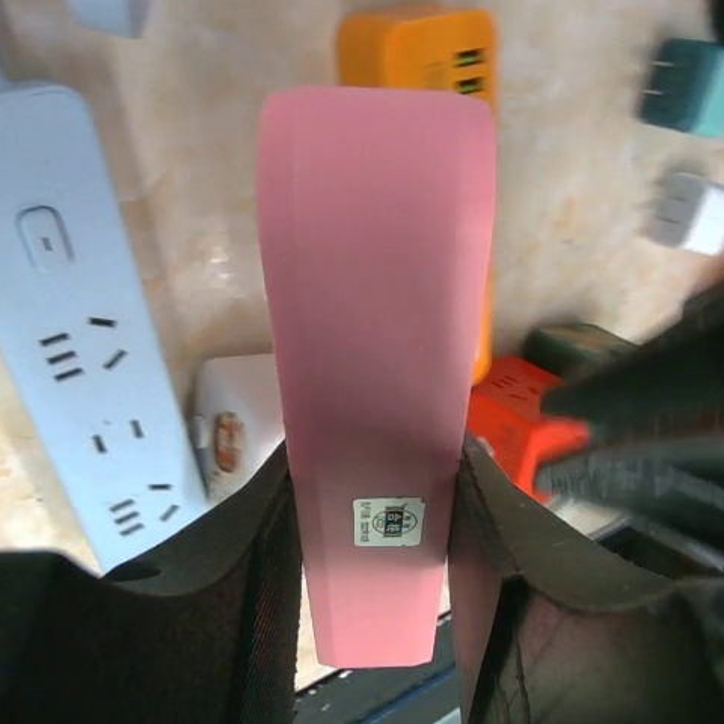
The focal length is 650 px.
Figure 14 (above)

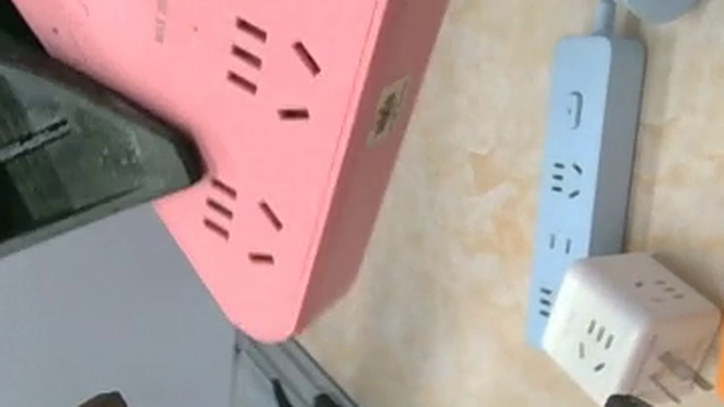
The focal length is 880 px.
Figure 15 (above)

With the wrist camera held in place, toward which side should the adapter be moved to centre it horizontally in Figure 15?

left

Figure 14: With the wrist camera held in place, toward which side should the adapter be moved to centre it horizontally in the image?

right

